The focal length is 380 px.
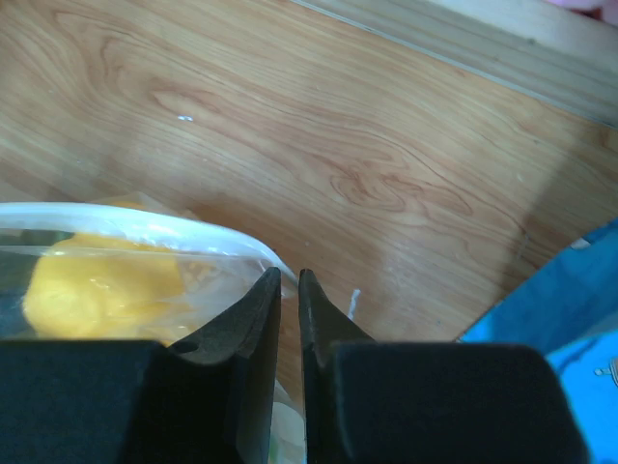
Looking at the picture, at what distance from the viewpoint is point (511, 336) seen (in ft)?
0.685

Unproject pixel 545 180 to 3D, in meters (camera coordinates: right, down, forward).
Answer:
(0.132, -0.027, 0.205)

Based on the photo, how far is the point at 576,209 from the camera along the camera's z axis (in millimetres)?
204

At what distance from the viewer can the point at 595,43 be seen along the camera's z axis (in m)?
0.150

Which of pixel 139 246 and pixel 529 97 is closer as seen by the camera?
pixel 139 246

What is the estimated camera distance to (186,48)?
0.752ft

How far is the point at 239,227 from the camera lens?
0.768 ft

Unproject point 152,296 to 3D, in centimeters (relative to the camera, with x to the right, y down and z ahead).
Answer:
(-7.3, 3.1, 17.6)

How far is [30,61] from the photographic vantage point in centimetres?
24.6

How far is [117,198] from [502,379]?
0.254 meters

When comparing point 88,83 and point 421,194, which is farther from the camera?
point 88,83

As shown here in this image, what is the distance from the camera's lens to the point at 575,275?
20.0 cm

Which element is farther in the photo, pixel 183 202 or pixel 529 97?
pixel 183 202

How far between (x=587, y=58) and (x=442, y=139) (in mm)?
73

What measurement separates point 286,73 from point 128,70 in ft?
0.335

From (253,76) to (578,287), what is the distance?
0.710 ft

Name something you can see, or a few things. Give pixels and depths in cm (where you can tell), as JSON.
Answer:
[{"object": "zipper", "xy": [145, 224]}, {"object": "blue patterned cloth", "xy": [570, 309], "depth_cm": 19.6}]

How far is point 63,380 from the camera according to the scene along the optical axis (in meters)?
0.031
